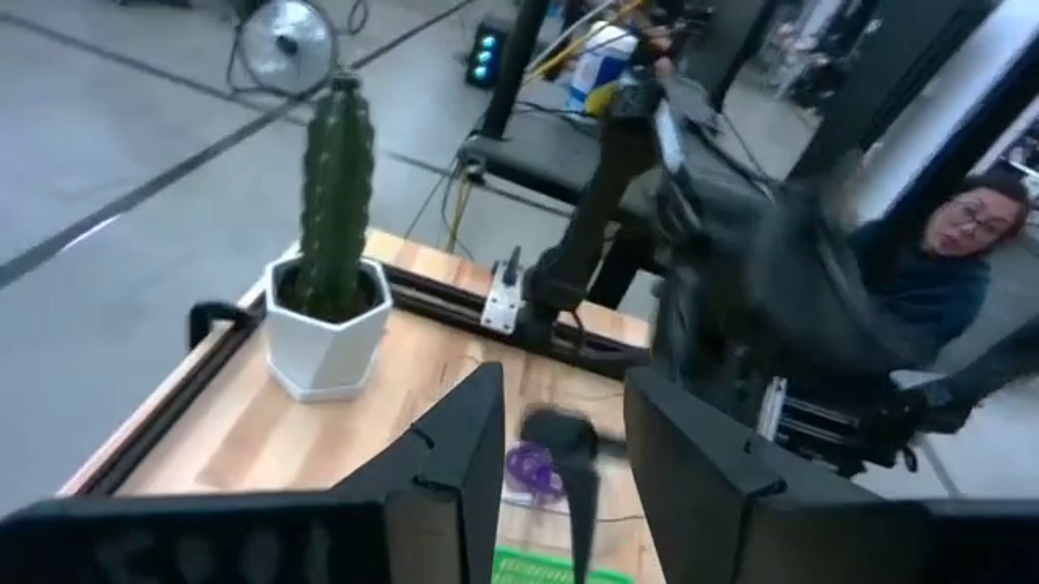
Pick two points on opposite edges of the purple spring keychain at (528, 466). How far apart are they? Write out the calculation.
Physical size ≈ 7.4 cm
Edges: (519, 445), (544, 502)
Apparent size = √((544 - 519)² + (502 - 445)²) = 62 px
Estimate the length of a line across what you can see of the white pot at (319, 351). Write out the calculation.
Physical size ≈ 12.4 cm
Edges: (268, 330), (383, 326)
Apparent size = √((383 - 268)² + (330 - 326)²) = 115 px
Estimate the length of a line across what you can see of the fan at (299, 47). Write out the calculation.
Physical size ≈ 53.4 cm
Edges: (236, 47), (336, 47)
Apparent size = 336 - 236 = 100 px
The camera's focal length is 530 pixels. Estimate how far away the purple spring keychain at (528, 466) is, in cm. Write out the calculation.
Depth = focal length · physical size / apparent size = 530 · 7.4 / 62 = 63.3 cm
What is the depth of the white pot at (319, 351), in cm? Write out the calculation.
Depth = focal length · physical size / apparent size = 530 · 12.4 / 115 = 57.1 cm
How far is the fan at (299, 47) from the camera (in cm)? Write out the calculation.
Depth = focal length · physical size / apparent size = 530 · 53.4 / 100 = 283.0 cm
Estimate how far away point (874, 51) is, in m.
3.581
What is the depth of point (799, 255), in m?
0.267
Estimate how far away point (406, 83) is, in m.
3.763
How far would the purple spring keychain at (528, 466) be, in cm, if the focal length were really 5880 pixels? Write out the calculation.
Depth = focal length · physical size / apparent size = 5880 · 7.4 / 62 = 701.8 cm
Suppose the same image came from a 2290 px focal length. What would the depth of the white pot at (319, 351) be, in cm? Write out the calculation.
Depth = focal length · physical size / apparent size = 2290 · 12.4 / 115 = 246.9 cm
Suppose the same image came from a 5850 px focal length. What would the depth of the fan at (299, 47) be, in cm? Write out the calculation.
Depth = focal length · physical size / apparent size = 5850 · 53.4 / 100 = 3123.9 cm
